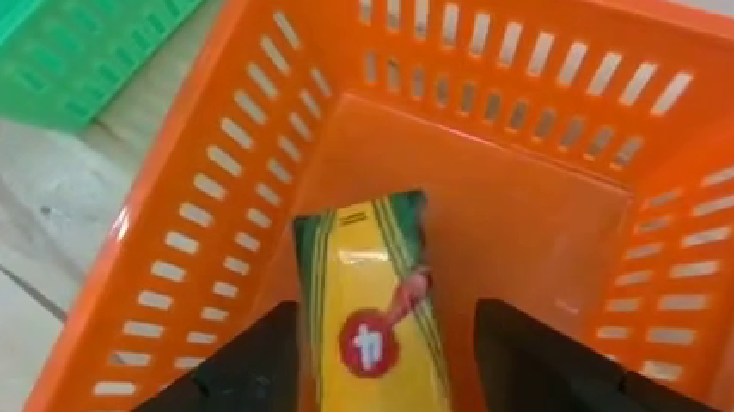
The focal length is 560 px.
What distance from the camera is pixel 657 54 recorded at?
114 mm

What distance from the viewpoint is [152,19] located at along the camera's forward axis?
0.544 ft

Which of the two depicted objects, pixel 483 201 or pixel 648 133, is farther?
pixel 483 201

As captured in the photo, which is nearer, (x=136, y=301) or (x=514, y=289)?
(x=136, y=301)

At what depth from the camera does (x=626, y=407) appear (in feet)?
0.213

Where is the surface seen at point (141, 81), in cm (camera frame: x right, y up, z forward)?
(-7.4, 4.1, 18.3)

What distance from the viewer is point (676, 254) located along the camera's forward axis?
0.391 feet

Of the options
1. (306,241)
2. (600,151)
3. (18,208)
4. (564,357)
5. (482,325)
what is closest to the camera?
(564,357)

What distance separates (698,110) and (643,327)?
4.6 centimetres

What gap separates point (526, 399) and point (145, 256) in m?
0.079

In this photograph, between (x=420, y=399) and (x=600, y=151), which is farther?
(x=600, y=151)

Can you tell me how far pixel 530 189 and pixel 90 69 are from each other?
12.8 centimetres

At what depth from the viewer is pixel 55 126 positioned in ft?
0.539

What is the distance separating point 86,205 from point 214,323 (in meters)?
0.066

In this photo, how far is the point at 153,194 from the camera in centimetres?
11.2

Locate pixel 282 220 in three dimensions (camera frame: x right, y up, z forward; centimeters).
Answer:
(-2.4, -0.4, 16.0)

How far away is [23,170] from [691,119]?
0.629ft

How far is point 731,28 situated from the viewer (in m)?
0.104

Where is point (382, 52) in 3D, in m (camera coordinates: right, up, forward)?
(0.004, 0.039, 0.147)

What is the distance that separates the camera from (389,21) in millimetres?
137

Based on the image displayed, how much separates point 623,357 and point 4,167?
193 millimetres

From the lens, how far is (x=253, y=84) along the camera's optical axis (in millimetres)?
128

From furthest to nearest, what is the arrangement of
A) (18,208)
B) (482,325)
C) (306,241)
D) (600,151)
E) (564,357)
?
(18,208) > (600,151) > (306,241) > (482,325) > (564,357)
